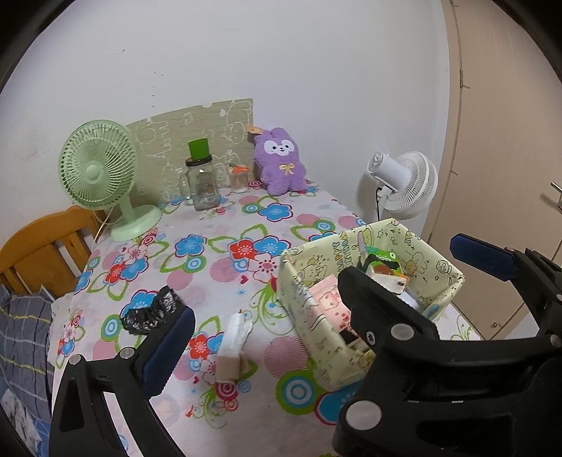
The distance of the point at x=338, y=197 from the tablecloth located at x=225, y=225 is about 0.563 metres.
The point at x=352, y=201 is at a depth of 0.929 metres.
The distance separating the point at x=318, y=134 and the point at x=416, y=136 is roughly 0.575 metres.
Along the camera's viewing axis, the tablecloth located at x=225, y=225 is 0.491 metres out.
